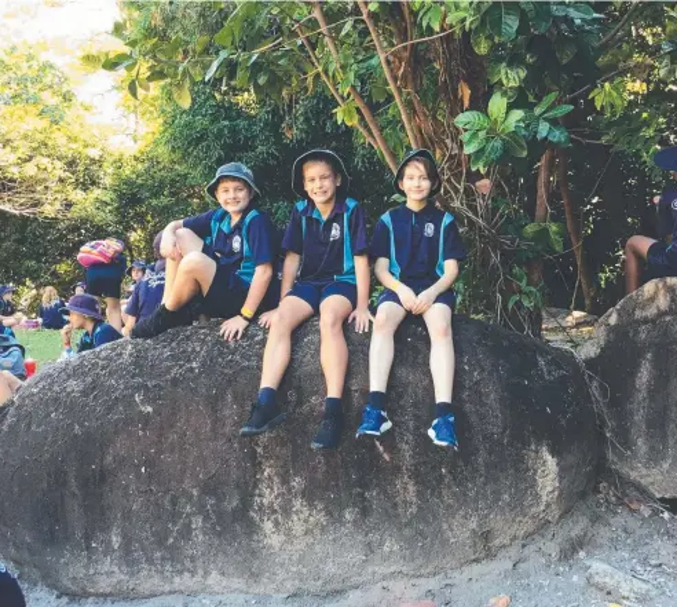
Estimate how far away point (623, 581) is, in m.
3.721
